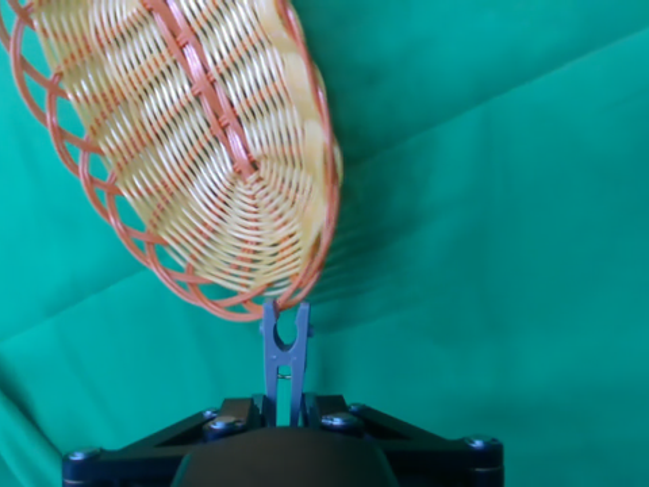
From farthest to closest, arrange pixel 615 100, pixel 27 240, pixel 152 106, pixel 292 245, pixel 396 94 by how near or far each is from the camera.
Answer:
pixel 27 240
pixel 152 106
pixel 292 245
pixel 396 94
pixel 615 100

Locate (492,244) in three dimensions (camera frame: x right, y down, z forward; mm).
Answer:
(68, 0, 252)

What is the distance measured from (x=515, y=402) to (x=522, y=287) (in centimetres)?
5.6

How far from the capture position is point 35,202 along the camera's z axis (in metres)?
0.378

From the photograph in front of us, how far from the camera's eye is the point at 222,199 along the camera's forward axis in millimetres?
292

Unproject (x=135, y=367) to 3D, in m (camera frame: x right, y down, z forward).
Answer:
(-0.123, 0.081, 0.394)

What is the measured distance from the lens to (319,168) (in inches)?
9.74

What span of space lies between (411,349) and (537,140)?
0.113 meters

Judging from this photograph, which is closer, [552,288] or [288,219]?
[552,288]

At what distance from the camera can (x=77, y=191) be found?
0.356 meters

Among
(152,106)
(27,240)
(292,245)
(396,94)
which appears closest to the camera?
(396,94)

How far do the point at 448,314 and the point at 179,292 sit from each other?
0.126 m

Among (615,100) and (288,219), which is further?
(288,219)

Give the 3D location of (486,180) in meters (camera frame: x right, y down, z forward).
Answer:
(0.063, -0.025, 0.243)

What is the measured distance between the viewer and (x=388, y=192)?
0.866ft

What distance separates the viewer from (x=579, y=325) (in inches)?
9.78

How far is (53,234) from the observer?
15.01 inches

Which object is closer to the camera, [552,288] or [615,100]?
[615,100]

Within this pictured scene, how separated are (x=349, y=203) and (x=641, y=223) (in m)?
0.113

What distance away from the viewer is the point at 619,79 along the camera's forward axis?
21.0 centimetres

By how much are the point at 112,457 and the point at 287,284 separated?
0.158m

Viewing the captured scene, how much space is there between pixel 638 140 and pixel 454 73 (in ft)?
0.220

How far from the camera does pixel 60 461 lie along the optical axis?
19.05 inches
